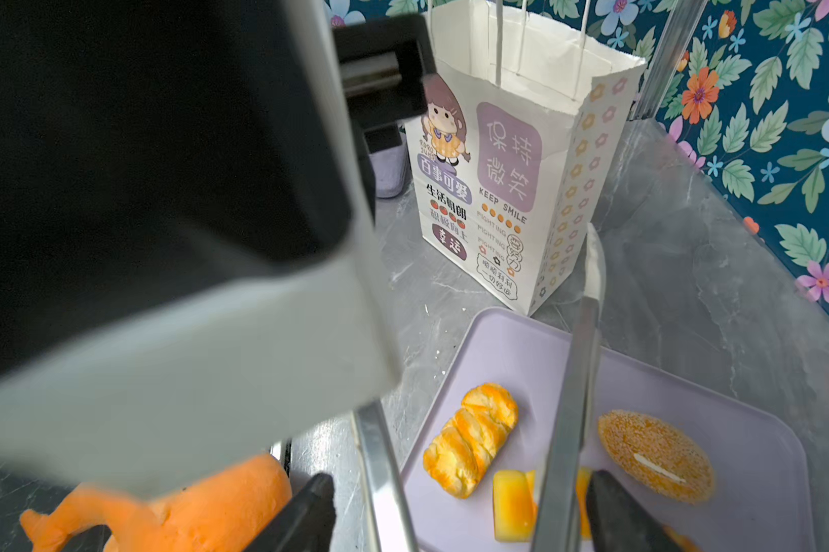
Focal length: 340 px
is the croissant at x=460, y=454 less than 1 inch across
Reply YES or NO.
NO.
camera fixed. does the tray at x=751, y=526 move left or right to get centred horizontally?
left
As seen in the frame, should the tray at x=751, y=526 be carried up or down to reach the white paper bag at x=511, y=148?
up
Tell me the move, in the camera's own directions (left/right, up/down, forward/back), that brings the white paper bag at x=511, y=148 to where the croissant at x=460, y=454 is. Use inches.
left by 1.8, then down by 10.5, then forward by 0.8
